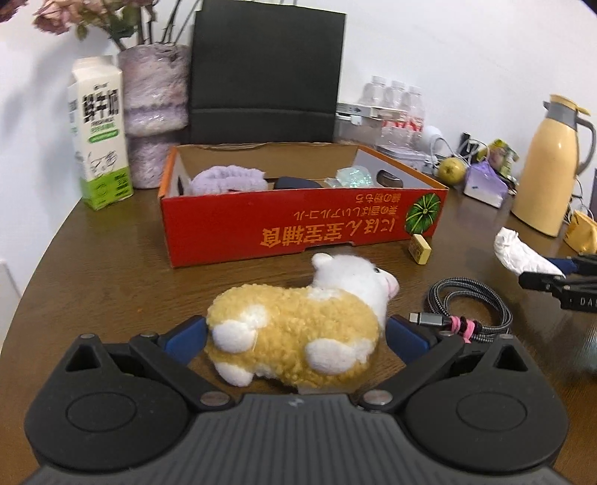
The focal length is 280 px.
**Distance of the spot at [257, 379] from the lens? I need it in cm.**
15.5

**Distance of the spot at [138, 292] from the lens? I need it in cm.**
21.1

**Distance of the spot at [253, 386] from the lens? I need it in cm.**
15.1

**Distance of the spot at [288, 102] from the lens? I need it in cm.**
42.8

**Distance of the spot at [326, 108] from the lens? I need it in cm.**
45.0

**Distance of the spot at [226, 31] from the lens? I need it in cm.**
32.9

